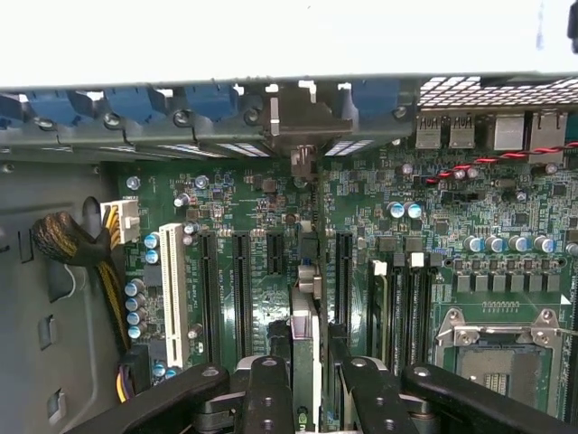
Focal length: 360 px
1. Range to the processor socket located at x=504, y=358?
21.5 centimetres
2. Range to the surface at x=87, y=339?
19.3 centimetres
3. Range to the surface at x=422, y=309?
21.4 centimetres
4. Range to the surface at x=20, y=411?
14.9 centimetres
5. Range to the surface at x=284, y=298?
21.8 centimetres
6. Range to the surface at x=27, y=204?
15.2 centimetres
